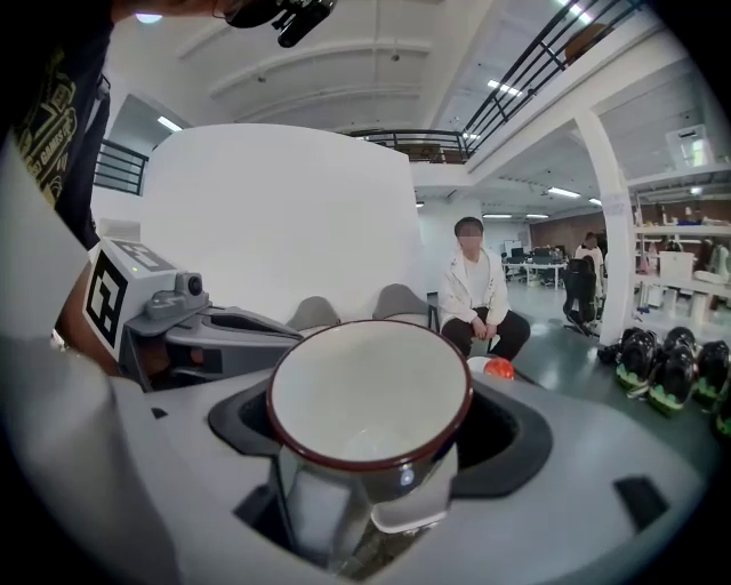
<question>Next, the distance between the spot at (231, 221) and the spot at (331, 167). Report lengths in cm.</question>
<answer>Approximately 110.1 cm</answer>
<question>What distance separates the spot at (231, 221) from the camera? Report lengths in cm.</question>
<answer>Approximately 134.3 cm</answer>
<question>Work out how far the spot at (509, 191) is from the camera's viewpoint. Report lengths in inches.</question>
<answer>Approximately 131.9 in</answer>
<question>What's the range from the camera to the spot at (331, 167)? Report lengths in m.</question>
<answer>Approximately 1.385 m</answer>
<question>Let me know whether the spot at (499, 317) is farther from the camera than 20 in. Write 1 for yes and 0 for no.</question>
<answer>1</answer>
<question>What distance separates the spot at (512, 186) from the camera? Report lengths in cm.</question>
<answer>Approximately 286.2 cm</answer>
